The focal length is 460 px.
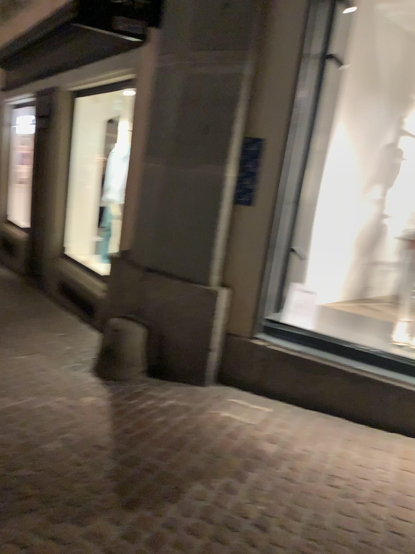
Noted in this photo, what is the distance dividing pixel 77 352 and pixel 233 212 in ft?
5.52

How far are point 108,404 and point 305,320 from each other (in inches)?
62.0

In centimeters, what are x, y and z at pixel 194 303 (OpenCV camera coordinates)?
(-9, 23, 335)

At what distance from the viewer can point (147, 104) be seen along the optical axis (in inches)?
130

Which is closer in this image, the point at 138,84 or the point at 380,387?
the point at 380,387

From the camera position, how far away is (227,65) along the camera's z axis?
10.1 ft

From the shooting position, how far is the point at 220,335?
3289 millimetres

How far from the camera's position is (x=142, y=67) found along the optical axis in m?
3.36

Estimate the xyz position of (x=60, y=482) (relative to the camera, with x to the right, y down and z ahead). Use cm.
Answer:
(-67, 96, 209)

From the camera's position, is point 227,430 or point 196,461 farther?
point 227,430

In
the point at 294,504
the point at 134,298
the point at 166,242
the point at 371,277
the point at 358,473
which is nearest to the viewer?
the point at 294,504

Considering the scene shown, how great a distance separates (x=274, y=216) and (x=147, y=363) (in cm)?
140

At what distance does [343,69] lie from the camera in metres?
4.14

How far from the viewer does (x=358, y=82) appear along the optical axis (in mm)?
4102

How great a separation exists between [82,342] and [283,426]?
1937 millimetres

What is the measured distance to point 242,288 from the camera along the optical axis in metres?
3.24

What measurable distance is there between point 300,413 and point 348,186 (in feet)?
8.09

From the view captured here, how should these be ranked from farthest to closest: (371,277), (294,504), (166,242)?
(371,277) → (166,242) → (294,504)

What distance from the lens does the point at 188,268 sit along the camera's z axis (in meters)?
3.31

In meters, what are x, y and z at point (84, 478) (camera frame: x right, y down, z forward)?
(-0.57, 0.96, 2.12)

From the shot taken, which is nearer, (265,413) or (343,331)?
(265,413)

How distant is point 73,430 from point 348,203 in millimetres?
3331

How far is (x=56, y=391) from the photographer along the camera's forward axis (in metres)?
3.01
